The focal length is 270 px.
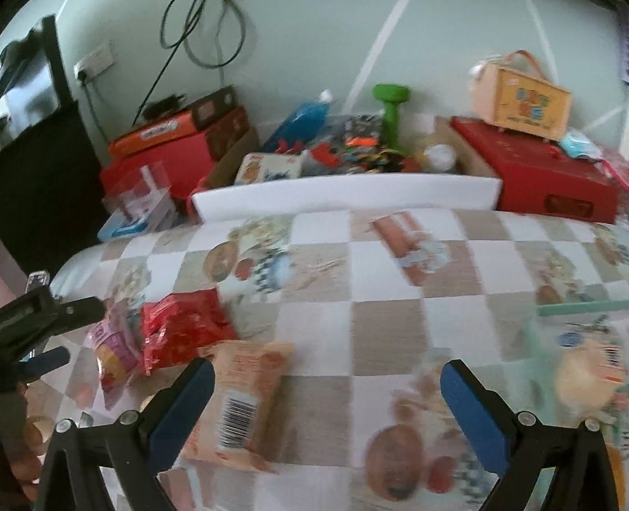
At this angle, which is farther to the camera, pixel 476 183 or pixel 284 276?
pixel 476 183

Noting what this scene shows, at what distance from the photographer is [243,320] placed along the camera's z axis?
225 mm

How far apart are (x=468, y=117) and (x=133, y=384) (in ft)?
2.358

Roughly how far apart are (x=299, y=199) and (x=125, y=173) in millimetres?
401

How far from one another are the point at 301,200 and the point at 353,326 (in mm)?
177

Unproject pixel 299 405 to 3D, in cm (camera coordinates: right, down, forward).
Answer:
(-1.2, 10.3, 16.7)

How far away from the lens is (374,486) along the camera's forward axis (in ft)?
0.390

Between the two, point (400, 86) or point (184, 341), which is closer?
point (184, 341)

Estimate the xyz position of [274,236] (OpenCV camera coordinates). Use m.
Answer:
(-0.042, -0.021, 0.286)

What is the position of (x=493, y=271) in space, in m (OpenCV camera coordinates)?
(0.171, 0.012, 0.220)

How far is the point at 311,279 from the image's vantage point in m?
0.244

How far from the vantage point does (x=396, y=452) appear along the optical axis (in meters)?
0.133

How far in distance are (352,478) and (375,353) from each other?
0.307ft

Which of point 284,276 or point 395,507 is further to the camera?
point 284,276

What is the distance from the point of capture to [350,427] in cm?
15.2

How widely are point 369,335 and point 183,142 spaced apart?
1.392 feet

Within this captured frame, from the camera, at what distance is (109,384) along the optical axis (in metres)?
0.161

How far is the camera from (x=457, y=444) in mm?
127

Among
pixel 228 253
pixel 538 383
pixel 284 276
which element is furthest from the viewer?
pixel 228 253

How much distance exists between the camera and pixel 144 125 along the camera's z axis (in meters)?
0.401

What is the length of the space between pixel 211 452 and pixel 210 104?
0.523 meters

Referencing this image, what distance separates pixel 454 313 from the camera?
200mm

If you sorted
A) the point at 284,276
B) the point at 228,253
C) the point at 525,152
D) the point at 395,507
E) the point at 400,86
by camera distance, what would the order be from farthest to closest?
the point at 400,86 → the point at 525,152 → the point at 228,253 → the point at 284,276 → the point at 395,507
